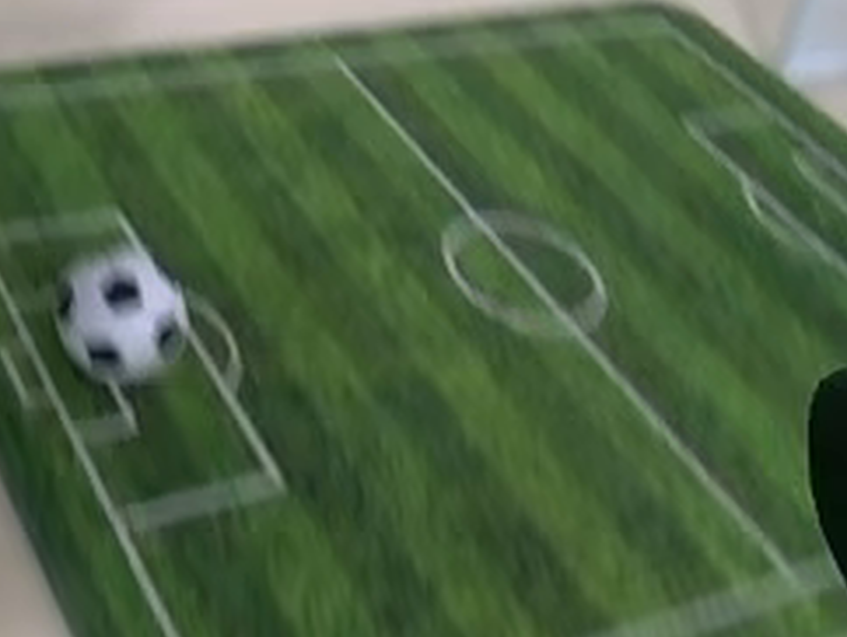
Tell me the width of the soccer ball in the real world. Use centimetres.
2.3
